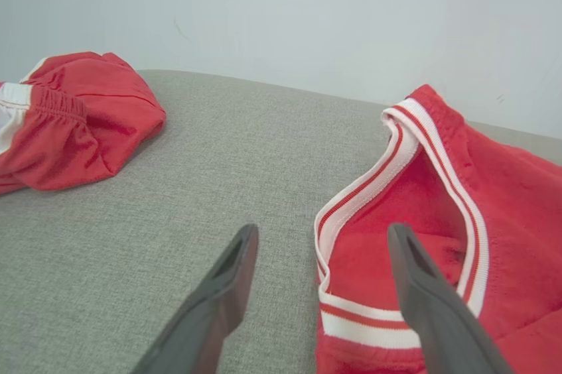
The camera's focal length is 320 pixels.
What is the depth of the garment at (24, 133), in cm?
19.9
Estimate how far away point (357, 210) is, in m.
0.206
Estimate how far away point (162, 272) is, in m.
0.183
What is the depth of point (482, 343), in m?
0.068
